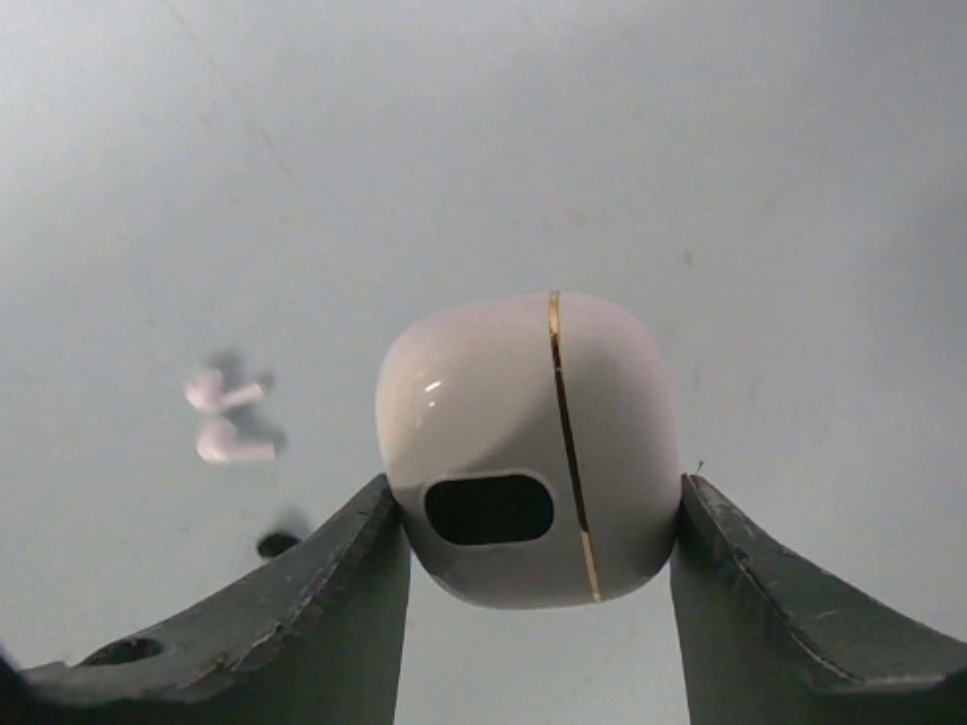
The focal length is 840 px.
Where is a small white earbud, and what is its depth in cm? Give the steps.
Location: (213, 401)
Edge pixels: (186, 390), (266, 390)
Size in the image = 266 - 186 = 80 px
Physical size ≈ 3.4 cm
Depth = focal length * physical size / size in the image = 840 * 3.4 / 80 = 35.7 cm
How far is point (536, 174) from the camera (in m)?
0.40
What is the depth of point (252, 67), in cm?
39.2
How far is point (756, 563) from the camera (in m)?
0.10
